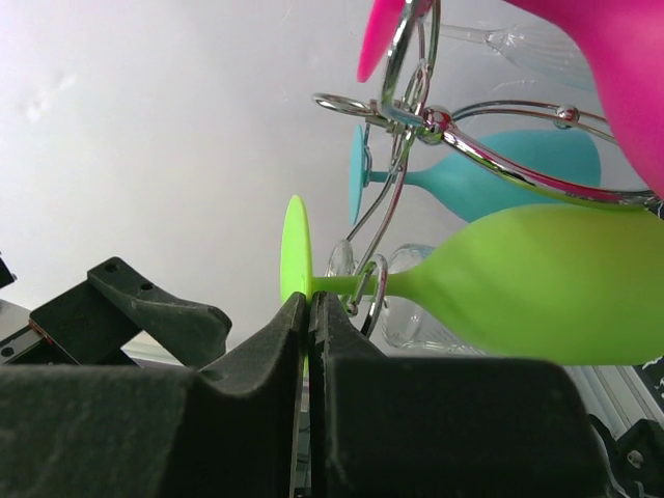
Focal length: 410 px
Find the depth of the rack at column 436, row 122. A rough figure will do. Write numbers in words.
One hundred ninety-eight millimetres.
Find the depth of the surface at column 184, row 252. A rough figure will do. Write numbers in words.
Five hundred eighty-four millimetres.
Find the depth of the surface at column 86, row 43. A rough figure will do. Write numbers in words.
Four hundred twenty-eight millimetres.
